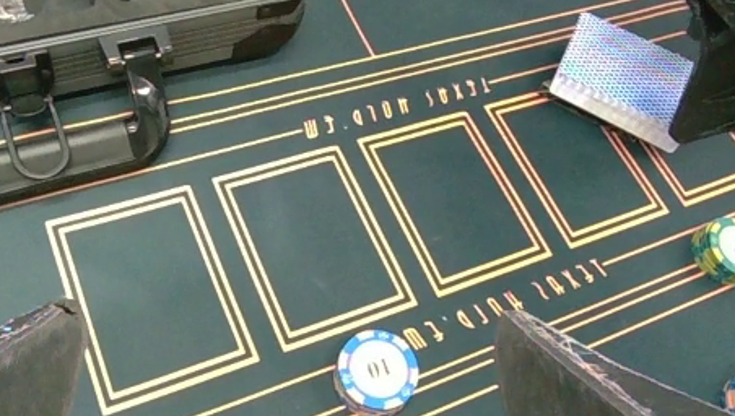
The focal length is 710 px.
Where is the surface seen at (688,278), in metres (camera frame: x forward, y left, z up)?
(0.431, -0.190, -0.043)

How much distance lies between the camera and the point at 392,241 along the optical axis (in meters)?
0.397

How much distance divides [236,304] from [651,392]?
0.915 ft

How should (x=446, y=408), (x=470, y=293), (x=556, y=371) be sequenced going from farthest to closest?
(x=470, y=293) > (x=446, y=408) > (x=556, y=371)

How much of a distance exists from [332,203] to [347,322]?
71 millimetres

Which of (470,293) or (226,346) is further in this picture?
(470,293)

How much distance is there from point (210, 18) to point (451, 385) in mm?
234

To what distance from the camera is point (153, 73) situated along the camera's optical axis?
14.60 inches

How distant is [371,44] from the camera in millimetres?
466

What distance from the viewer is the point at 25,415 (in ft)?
0.381

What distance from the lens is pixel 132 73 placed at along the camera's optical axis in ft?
1.196

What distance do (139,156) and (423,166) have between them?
165 mm

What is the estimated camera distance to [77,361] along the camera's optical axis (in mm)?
145

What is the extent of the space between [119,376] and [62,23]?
180mm

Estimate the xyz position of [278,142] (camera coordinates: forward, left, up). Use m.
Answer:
(0.412, 0.052, 0.038)

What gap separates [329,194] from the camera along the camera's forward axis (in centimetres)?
40.2

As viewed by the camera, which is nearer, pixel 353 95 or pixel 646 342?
pixel 646 342

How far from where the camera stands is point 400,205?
0.410 m

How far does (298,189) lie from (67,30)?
14.7 cm

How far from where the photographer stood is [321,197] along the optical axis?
0.400 metres

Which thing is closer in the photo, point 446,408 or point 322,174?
point 446,408

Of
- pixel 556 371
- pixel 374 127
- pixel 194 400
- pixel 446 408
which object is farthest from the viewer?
pixel 374 127

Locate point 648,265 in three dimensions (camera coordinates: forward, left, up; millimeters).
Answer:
(429, -165, -35)
